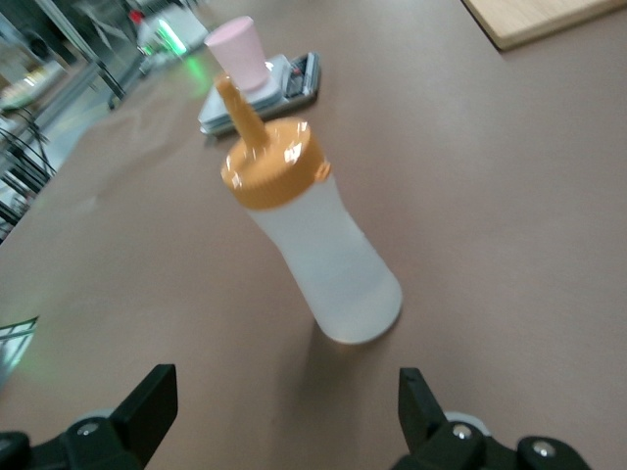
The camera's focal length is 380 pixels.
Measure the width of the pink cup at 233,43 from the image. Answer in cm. 6.5
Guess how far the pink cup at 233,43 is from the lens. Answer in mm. 532
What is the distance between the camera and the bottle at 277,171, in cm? 17.7
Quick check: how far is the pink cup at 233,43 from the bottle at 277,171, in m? 0.441
